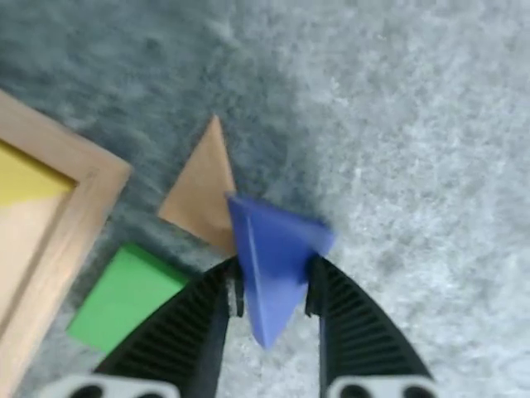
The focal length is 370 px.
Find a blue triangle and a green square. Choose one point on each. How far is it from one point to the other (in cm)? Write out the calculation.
Blue triangle: at (277, 240), depth ≈ 11.1 cm
Green square: at (137, 282), depth ≈ 11.8 cm
Offset across the image ≈ 4.6 cm
Depth offset = 11.8 − 11.1 = 0.7 cm
Distance = √(offset across the image² + depth offset²) = √(4.6² + 0.7²) = 4.7 cm
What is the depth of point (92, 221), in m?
0.113
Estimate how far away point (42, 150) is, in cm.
10.8
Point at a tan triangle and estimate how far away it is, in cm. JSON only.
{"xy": [195, 206], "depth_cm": 12.0}
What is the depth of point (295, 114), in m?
0.117
